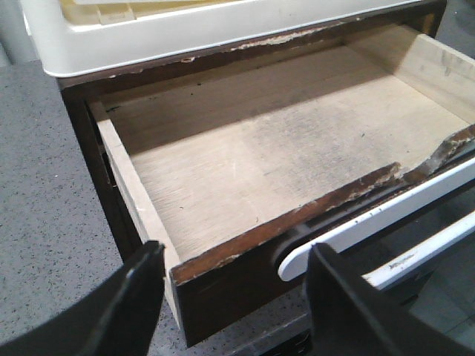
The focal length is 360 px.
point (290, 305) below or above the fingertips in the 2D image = below
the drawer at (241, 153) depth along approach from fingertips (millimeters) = 194
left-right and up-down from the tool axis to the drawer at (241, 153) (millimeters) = right by 6, then down by 29
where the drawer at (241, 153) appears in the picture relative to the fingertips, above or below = above
